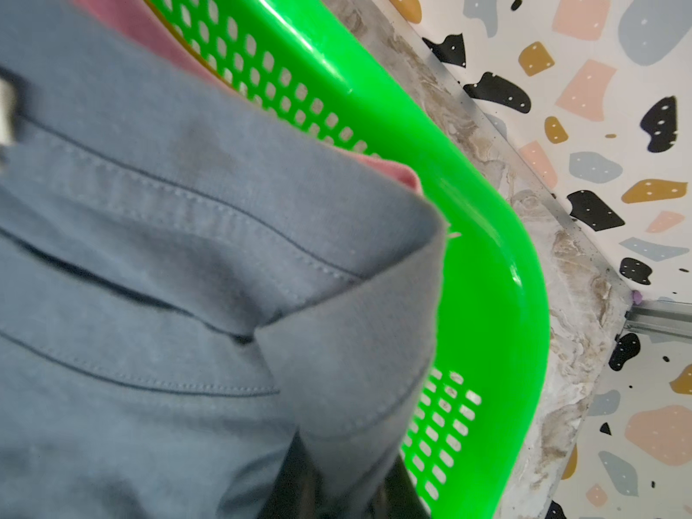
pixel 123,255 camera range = 6.8 cm
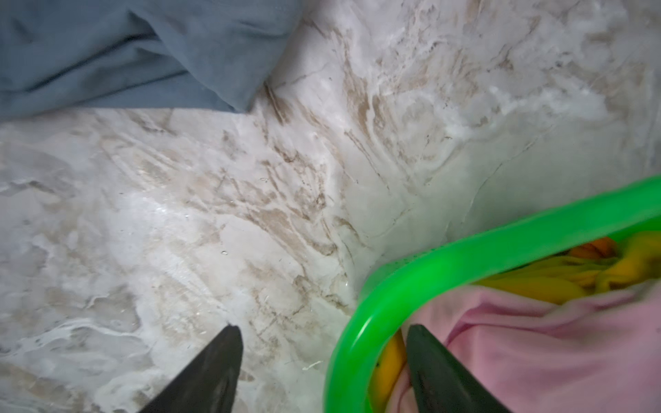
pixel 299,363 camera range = 18.7 cm
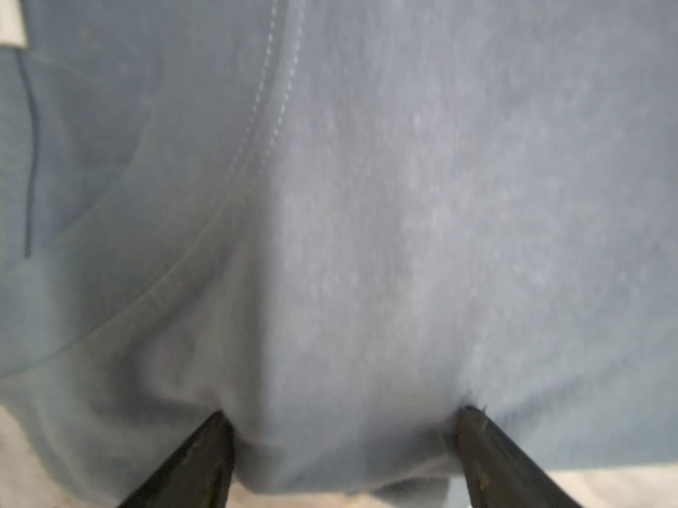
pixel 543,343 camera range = 8.7 cm
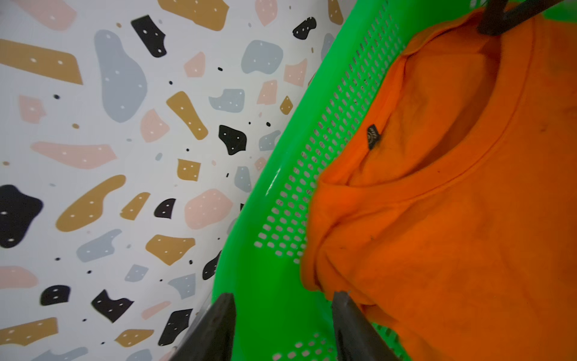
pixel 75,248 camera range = 18.8 cm
